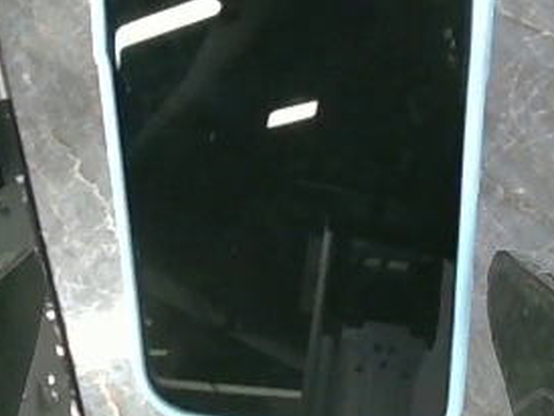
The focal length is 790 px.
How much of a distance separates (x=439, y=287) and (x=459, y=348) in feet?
0.046

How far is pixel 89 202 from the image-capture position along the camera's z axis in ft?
1.335

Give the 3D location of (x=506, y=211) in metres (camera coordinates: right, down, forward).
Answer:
(0.106, 0.001, 0.367)

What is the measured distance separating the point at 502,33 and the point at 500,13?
0.037ft

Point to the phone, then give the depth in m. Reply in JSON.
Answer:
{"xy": [288, 81], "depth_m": 0.149}

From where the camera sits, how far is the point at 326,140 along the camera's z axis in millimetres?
150

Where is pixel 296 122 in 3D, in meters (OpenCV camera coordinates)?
(0.004, -0.017, 0.151)

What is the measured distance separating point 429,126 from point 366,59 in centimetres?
1.7

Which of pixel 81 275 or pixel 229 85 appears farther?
pixel 81 275

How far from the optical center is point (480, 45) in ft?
0.444

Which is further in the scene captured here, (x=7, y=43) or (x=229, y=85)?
(x=7, y=43)

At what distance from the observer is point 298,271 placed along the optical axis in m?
0.159

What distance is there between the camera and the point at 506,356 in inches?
5.58

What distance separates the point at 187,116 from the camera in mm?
158

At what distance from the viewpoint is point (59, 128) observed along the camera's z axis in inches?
16.59

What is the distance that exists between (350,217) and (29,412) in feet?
0.928

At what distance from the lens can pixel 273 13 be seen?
0.146 meters

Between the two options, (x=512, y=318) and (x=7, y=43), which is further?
(x=7, y=43)
